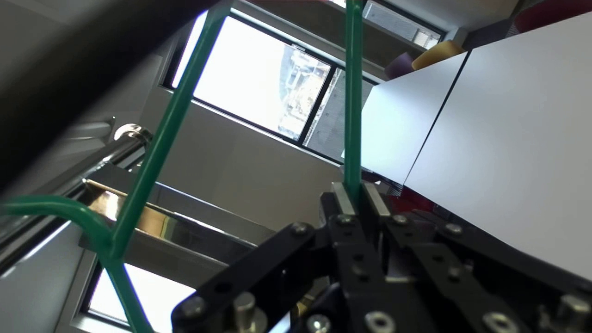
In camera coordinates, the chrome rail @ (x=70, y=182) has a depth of 0.6 ft.
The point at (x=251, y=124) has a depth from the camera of 11.7 ft.
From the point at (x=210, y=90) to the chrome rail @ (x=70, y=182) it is 11.7 ft.
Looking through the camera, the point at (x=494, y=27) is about 9.8 ft away.
